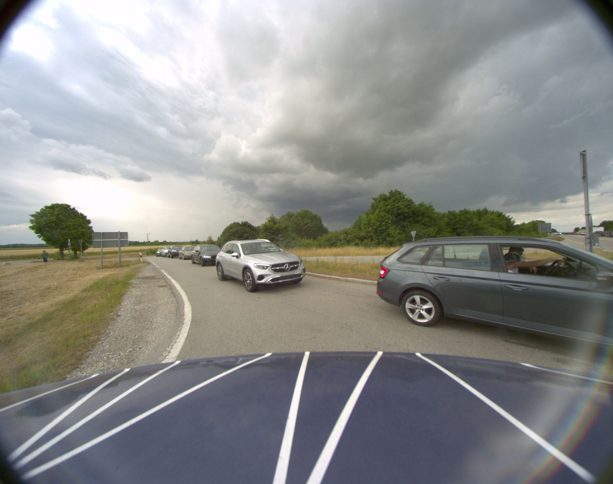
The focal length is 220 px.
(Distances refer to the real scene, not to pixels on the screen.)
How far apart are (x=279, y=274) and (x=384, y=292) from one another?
3275mm

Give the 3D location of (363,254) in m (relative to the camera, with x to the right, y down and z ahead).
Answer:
(6.09, 1.08, 23.49)

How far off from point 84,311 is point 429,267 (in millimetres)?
8393

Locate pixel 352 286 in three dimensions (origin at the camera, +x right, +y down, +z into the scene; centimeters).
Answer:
(149, 141, 723)

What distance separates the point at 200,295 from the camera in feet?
23.1

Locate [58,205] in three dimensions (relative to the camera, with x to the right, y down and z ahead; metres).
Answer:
(-36.27, -5.59, 31.30)

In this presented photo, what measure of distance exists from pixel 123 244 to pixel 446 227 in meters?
40.1

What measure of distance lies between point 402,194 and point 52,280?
4023cm

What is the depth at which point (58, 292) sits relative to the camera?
8.69 m

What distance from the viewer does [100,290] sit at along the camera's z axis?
340 inches

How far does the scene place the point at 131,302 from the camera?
21.6ft

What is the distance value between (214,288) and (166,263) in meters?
14.9

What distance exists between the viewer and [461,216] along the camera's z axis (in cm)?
3639

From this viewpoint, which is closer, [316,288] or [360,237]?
[316,288]

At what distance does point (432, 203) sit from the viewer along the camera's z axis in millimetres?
34991

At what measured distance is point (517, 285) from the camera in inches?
125

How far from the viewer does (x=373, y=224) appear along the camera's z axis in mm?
33373

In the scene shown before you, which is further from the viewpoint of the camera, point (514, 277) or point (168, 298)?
point (168, 298)

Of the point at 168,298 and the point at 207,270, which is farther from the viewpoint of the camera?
the point at 207,270

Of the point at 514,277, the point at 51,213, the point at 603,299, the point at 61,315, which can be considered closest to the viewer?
the point at 603,299

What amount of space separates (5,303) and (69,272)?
11.1 m

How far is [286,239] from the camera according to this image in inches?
1364

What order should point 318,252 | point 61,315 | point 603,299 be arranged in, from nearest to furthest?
point 603,299
point 61,315
point 318,252
